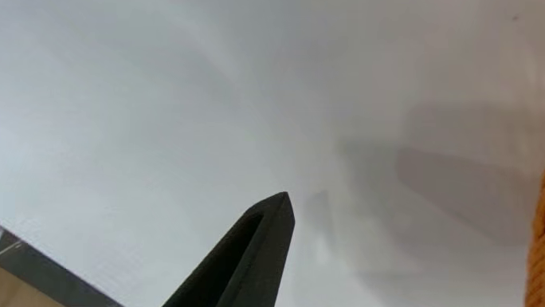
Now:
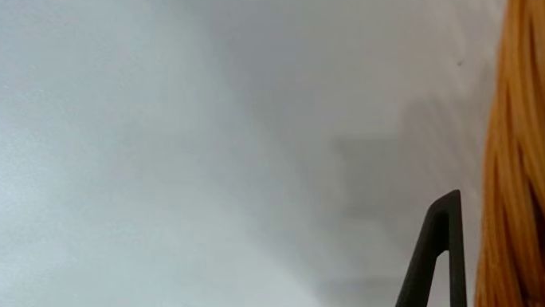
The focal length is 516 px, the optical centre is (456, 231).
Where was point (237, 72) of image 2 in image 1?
[292, 12]
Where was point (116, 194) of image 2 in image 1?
[162, 135]
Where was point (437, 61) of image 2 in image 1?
[487, 9]
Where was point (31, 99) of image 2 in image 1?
[88, 31]
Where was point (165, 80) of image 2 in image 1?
[220, 17]
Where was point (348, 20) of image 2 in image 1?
out of view
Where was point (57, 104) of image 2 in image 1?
[113, 38]
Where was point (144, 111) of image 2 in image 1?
[197, 48]
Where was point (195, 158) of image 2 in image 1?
[243, 100]
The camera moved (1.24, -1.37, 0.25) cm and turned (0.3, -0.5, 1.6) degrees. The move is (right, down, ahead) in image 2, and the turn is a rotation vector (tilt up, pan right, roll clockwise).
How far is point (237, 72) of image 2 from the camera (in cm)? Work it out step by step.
Match in image 1: (292, 12)
Lens distortion: small
With the camera's turn undone = (292, 12) rotated by (-0.3, 0.5, -1.6) degrees = (291, 20)
Parallax in x = 291 − 237 = 54 px
Pixels from centre = 291 − 456 = -165 px
Depth = (focal length × move right − pixels from centre × move ahead) / parallax = (516 × 1.24 − (-165) × 0.25) / 54 = (639.84 − (-41.25)) / 54 = 681.09 / 54 = 12.6 cm
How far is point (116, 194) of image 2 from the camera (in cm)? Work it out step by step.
Match in image 1: (162, 135)
Lens distortion: small
With the camera's turn undone = (162, 135) rotated by (-0.3, 0.5, -1.6) degrees = (166, 146)
Parallax in x = 166 − 116 = 50 px
Pixels from centre = 166 − 456 = -290 px
Depth = (focal length × move right − pixels from centre × move ahead) / parallax = (516 × 1.24 − (-290) × 0.25) / 50 = (639.84 − (-72.5)) / 50 = 712.34 / 50 = 14.2 cm
